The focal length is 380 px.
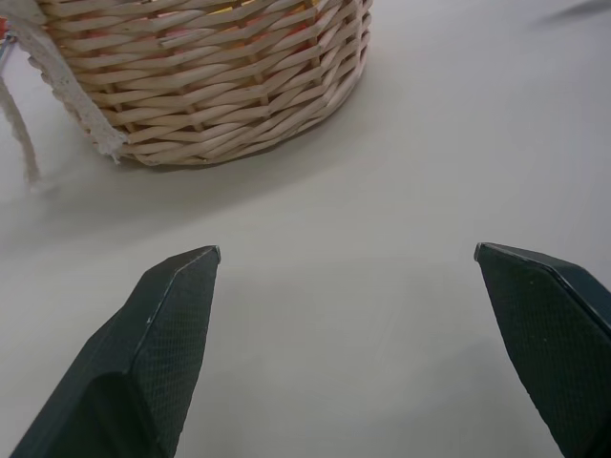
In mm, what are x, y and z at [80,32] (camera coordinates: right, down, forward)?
(-93, -82, 154)

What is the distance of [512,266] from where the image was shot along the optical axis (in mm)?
84

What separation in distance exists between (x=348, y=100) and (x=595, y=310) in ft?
0.62

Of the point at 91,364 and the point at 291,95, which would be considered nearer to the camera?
the point at 91,364

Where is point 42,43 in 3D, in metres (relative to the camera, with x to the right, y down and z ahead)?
(-0.111, -0.079, 0.157)

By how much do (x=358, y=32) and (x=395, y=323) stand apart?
14.8 cm

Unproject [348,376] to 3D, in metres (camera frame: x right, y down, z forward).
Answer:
(0.013, 0.043, 0.110)

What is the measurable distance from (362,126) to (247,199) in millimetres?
78

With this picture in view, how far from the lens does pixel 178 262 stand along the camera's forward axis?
3.18 inches

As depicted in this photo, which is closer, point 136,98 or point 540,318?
point 540,318

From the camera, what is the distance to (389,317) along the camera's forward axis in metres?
0.12

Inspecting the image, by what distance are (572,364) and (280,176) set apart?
0.15m

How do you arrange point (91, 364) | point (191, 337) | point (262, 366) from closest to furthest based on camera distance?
point (91, 364) → point (191, 337) → point (262, 366)

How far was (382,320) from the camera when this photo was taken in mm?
120

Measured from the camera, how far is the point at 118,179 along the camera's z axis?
20.3 centimetres

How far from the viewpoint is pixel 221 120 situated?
175 millimetres

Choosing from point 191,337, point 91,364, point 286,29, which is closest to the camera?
point 91,364

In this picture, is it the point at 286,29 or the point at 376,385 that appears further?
the point at 286,29

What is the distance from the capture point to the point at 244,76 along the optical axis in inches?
6.48

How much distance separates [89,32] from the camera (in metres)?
0.15

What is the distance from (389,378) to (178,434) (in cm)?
6.1

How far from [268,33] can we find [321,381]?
0.14 meters

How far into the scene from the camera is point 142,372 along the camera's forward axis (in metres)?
0.06
